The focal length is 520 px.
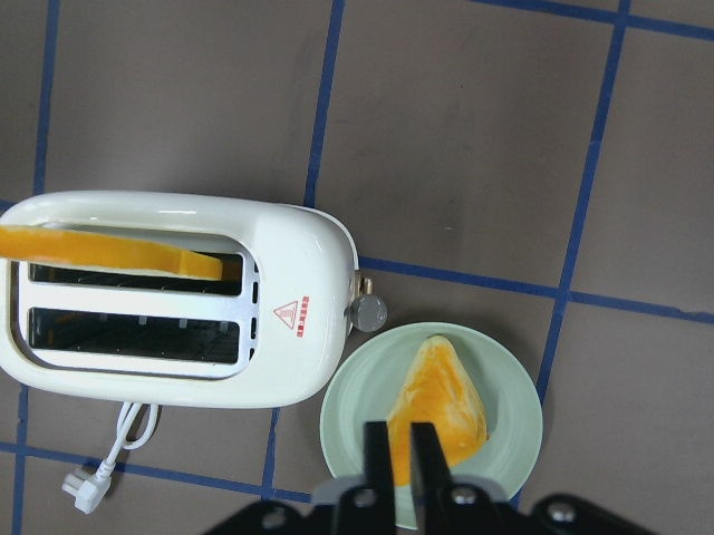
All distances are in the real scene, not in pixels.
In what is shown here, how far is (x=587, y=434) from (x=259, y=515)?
45.6 centimetres

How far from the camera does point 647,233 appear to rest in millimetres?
457

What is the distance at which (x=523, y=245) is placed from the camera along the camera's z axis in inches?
18.21

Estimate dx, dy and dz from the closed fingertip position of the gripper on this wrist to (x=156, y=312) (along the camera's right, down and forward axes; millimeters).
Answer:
(-134, -30, 153)

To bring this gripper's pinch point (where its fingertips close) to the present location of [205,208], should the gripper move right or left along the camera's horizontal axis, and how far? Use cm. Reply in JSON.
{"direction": "left", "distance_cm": 10.3}

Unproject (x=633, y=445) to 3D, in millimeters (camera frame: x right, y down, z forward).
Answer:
(257, 167, 486)

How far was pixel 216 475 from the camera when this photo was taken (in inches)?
19.85

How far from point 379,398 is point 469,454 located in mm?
93

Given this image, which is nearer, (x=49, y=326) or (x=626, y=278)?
(x=49, y=326)

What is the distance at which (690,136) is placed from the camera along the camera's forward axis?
44.4 centimetres

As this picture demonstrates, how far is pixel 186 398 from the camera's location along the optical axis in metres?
0.32

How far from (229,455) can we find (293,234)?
29.3 centimetres

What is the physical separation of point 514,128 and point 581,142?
59 mm

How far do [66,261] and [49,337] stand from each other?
0.13 meters

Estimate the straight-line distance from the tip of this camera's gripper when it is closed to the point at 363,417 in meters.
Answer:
0.34

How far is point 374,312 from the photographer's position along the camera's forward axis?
332 millimetres

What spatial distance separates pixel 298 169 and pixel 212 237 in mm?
168

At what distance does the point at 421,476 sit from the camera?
0.13m

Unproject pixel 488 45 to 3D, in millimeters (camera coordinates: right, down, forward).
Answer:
(109, -189, 439)

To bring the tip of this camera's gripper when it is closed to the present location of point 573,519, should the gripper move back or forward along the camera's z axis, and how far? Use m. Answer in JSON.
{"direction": "back", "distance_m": 0.054}

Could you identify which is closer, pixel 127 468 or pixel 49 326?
pixel 49 326

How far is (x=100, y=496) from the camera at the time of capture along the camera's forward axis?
49.5 cm

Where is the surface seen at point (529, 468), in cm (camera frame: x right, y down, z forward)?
(15.3, 18.2, 46.8)

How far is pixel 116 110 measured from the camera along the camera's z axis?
457 millimetres

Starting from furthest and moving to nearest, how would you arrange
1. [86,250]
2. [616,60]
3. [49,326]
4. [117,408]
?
[117,408]
[616,60]
[49,326]
[86,250]

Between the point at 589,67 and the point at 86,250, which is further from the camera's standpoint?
the point at 589,67

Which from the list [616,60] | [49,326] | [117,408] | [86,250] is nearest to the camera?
[86,250]
